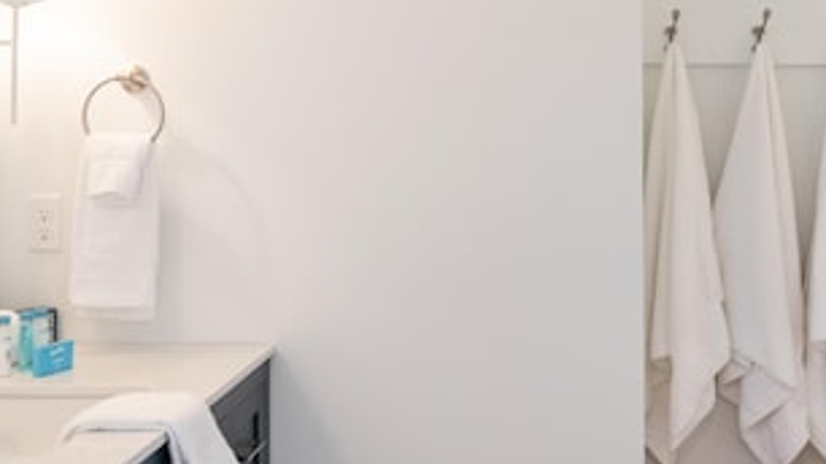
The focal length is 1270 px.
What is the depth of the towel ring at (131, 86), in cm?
272.3
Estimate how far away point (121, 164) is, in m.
2.619
